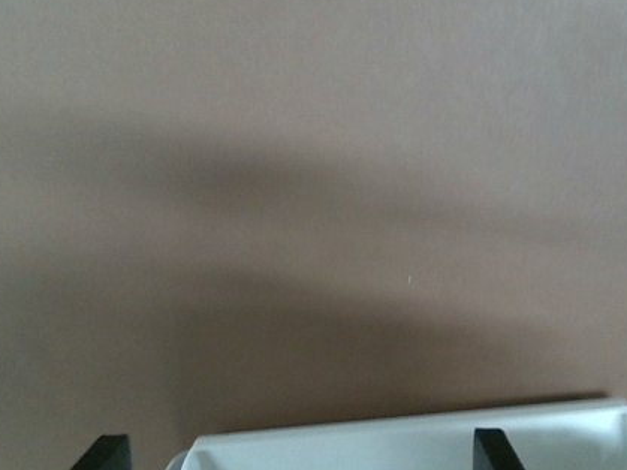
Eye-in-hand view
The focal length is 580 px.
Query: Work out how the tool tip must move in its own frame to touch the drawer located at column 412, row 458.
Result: right: 5.0 cm; down: 8.5 cm; forward: 15.8 cm
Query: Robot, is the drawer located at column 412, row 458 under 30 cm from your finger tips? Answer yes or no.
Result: yes
